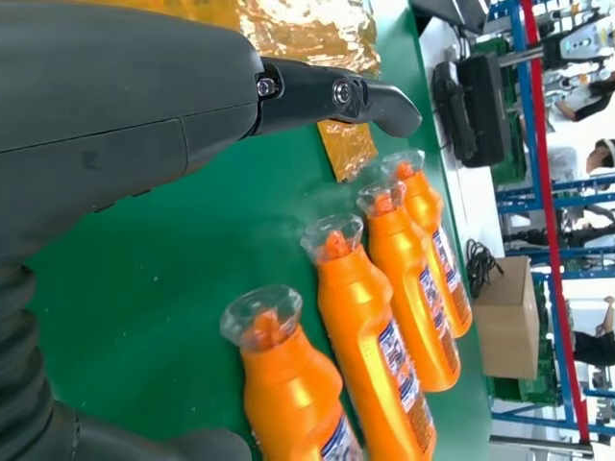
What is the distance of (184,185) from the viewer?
0.966 feet

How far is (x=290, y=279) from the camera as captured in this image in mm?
393

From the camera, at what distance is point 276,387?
0.982ft

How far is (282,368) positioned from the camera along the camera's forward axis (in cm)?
29.9

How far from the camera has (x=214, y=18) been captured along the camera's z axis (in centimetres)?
33.3

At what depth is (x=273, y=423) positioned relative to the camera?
11.82 inches
